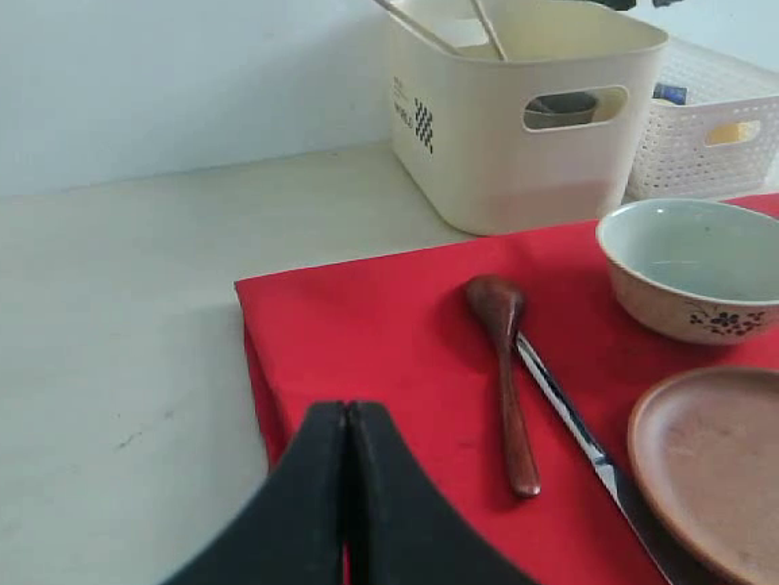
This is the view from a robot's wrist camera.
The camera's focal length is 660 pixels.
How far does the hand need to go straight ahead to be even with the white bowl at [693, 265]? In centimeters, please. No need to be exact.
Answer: 33 cm.
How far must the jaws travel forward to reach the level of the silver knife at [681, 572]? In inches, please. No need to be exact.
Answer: 5 in.
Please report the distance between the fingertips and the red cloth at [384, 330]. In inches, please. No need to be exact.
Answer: 12 in.
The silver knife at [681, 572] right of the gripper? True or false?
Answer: True.
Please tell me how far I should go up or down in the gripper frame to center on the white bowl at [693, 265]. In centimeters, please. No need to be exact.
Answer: Down by 8 cm.
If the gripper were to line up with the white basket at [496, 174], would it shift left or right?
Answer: Right.
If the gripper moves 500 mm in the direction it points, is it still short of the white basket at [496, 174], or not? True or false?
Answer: False.
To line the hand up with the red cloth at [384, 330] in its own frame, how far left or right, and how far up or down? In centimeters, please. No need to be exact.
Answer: Right by 2 cm, down by 11 cm.
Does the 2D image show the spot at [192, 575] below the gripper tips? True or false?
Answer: True.
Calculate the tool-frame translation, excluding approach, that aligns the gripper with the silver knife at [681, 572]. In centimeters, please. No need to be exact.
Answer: Right by 14 cm, down by 15 cm.
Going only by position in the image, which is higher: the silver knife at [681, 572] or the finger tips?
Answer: The finger tips.
